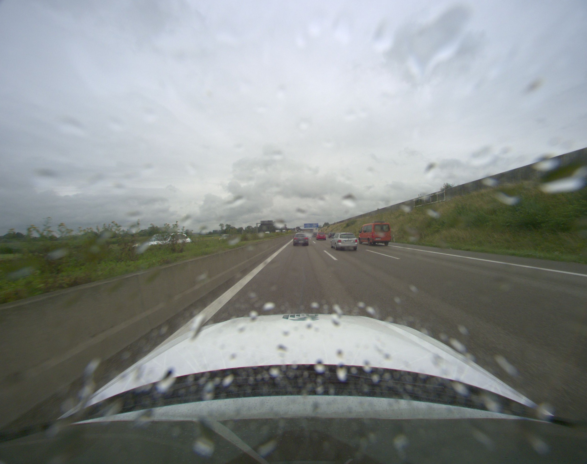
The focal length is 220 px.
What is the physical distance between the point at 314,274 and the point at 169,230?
5.22 meters

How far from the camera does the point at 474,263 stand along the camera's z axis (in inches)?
388

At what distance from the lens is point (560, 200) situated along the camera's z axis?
14.5 m

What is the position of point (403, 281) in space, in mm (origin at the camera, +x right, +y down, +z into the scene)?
(3170, 1502, 6599)

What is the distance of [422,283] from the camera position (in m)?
6.33

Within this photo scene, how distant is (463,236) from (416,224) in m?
13.6

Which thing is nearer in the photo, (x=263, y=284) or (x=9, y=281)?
(x=9, y=281)

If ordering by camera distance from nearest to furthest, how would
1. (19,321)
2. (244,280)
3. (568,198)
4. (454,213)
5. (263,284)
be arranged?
(19,321)
(263,284)
(244,280)
(568,198)
(454,213)

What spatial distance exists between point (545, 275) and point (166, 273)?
1104cm

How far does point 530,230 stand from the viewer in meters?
16.3

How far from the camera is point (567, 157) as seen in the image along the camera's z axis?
20641 mm

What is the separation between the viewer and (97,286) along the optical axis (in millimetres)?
2767

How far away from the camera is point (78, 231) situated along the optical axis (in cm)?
476

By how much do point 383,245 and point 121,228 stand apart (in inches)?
861

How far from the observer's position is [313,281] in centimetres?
679

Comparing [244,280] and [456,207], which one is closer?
[244,280]

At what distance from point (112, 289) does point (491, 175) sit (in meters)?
39.1

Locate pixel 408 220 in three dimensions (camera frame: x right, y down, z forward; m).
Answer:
(20.89, -2.00, 41.50)

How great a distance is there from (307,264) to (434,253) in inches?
375

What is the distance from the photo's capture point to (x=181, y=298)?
439 centimetres

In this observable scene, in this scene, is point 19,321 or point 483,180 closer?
point 19,321

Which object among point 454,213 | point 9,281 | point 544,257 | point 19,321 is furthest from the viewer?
point 454,213

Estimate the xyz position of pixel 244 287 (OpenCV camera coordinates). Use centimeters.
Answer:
(-149, 155, 609)
